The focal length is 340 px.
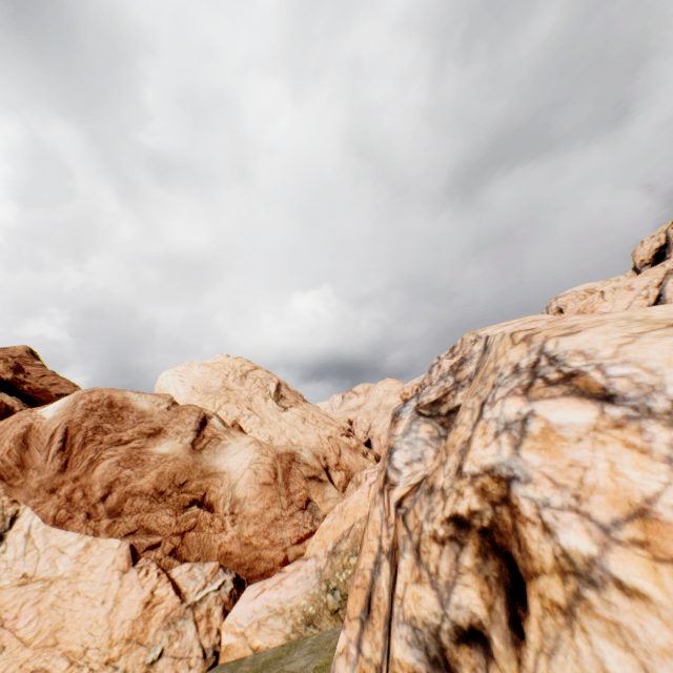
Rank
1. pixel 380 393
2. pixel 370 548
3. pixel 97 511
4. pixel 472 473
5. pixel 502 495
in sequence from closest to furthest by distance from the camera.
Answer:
pixel 502 495
pixel 472 473
pixel 370 548
pixel 97 511
pixel 380 393

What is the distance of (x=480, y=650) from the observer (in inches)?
170

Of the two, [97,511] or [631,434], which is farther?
[97,511]

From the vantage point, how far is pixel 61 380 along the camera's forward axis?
39.6 m

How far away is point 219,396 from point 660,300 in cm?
4275

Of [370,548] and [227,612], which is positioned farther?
[227,612]

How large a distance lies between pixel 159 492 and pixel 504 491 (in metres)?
18.3

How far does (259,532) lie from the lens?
1798 cm

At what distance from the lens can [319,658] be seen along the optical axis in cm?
1086

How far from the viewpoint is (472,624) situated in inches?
175

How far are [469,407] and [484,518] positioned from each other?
185 cm

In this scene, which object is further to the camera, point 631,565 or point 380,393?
point 380,393

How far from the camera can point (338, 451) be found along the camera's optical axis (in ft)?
87.8

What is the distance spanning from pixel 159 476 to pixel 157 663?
7647mm

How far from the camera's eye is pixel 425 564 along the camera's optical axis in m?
5.16

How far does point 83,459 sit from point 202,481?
6.00 metres

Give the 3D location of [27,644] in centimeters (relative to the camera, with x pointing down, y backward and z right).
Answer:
(1098, -1202, -1102)

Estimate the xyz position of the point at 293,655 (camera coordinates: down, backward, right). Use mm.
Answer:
(11233, -11844, -1499)

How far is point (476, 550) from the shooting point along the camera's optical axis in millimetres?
4652

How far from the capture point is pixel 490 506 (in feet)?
15.4

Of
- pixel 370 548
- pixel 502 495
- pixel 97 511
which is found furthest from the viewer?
pixel 97 511

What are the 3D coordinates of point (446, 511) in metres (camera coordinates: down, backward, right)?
(2.70, -5.19, 1.69)

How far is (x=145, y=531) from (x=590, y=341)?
19.9 metres
